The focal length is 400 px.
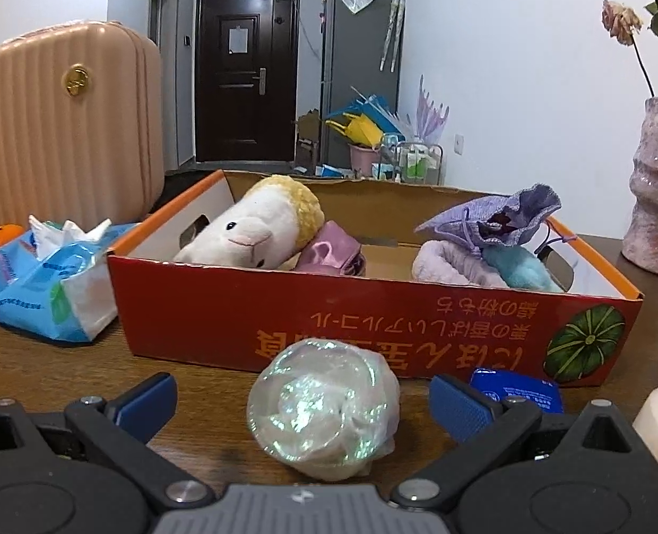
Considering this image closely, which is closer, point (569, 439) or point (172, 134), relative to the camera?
point (569, 439)

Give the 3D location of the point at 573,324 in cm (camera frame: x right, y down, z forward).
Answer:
(14.2, 3.2, 19.8)

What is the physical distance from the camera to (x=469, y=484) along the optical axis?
6.2 centimetres

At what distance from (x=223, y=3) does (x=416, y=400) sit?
472.8 cm

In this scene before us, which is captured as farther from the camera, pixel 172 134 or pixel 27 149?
pixel 172 134

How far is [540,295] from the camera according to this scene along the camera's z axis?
190 mm

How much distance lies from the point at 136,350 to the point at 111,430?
167mm

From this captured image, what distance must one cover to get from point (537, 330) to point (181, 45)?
435.8cm

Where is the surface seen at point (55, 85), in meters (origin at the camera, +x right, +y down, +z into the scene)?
(-0.250, -0.173, 0.276)

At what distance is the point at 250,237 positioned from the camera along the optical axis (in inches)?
8.33

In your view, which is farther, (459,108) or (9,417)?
(459,108)

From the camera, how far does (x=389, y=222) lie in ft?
1.351

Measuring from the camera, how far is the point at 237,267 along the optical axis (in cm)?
19.3

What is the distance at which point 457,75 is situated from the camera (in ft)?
5.393

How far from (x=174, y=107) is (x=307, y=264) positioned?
155.80 inches

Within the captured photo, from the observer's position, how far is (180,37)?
11.030ft

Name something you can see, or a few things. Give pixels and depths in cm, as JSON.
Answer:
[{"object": "ribbed peach suitcase", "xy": [41, 137], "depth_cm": 29.4}, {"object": "dark door", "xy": [245, 78], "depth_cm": 405.6}]

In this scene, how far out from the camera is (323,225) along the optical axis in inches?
11.48
